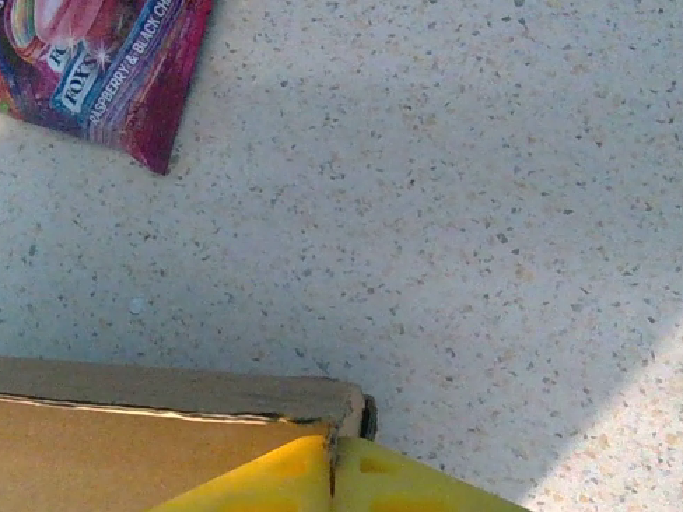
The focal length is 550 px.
- From this vantage point, how far off is the point at (522, 148)? A rough figure will do. Answer in a sentence.
- The z-distance from the camera to the point at (522, 148) is 23 cm.
- What's the depth to the point at (258, 217)? A rough figure will do. Answer in a sentence.
- Judging by eye, the point at (258, 217) is 25 cm from the camera.
- Compute the depth of the point at (370, 344) in camera coordinates. A rough figure will do. Tell me briefly.
- The camera depth at the point at (370, 344) is 23 cm.
- What distance separates the point at (119, 141) from the camera? A rough figure will do. Answer in a sentence.
- The camera is separated from the point at (119, 141) by 25 cm.
- Guess how far the point at (266, 132) is from the lens. A rough figure will do. Answer in a sentence.
- The distance between the lens and the point at (266, 132) is 25 cm.
- distance camera the point at (13, 274)
A rough figure will do. Tell me briefly.
- The point at (13, 274) is at a depth of 26 cm.
